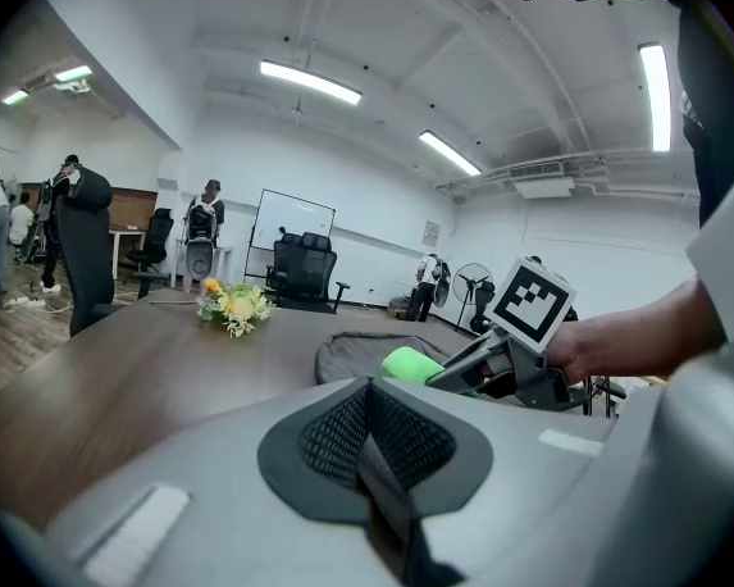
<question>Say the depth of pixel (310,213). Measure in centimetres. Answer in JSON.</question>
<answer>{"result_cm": 280.6}</answer>
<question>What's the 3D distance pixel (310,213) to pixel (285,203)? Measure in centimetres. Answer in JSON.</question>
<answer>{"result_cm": 42.1}</answer>
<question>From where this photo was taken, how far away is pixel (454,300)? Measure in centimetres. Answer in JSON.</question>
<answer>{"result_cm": 412.7}</answer>
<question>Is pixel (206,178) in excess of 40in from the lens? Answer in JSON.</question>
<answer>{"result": true}</answer>
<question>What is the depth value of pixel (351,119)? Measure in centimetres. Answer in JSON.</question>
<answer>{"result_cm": 246.8}</answer>
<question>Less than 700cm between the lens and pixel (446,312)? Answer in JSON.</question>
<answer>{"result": true}</answer>
